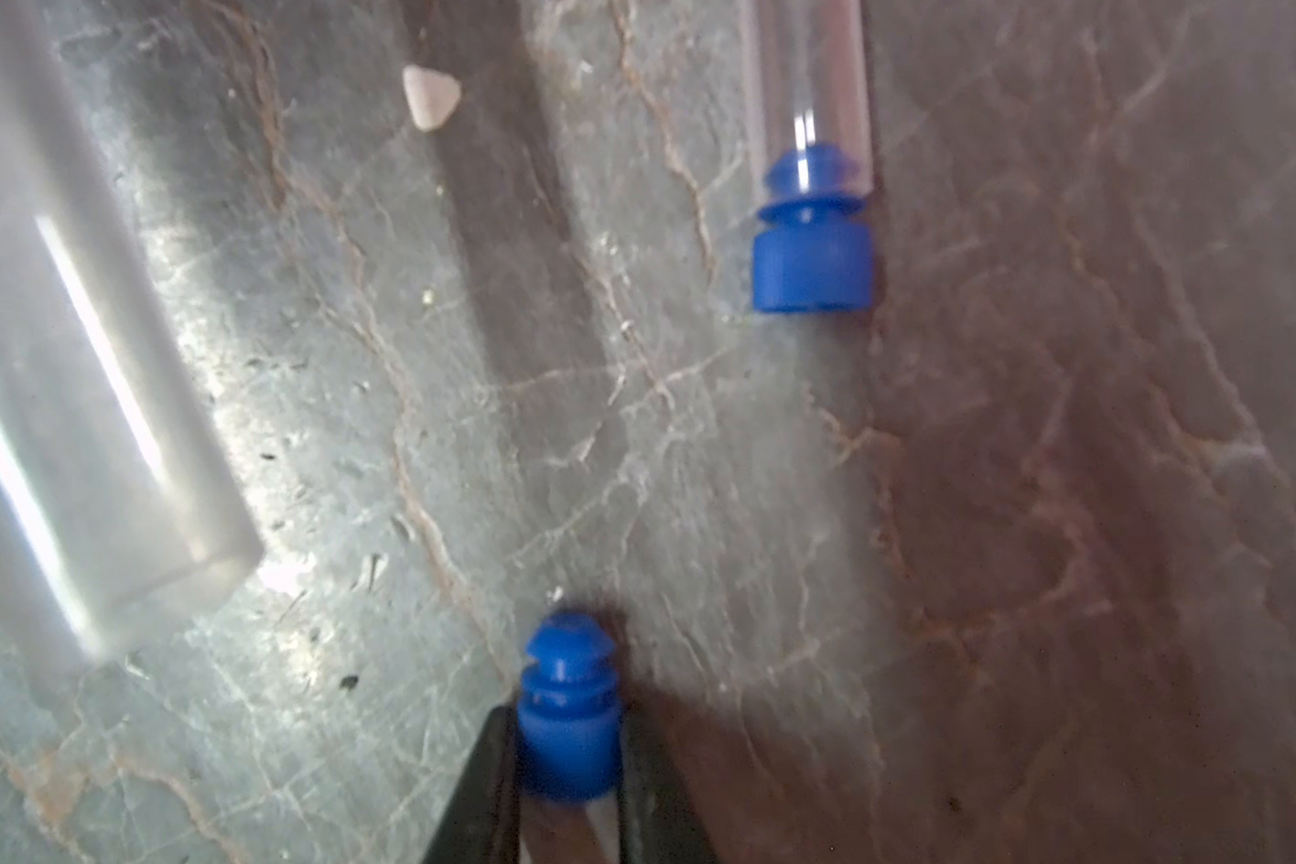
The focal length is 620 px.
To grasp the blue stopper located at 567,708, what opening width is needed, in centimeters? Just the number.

1.5

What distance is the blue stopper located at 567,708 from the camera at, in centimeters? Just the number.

8.6

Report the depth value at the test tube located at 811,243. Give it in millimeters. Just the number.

81

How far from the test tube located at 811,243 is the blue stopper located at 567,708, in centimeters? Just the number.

6.8

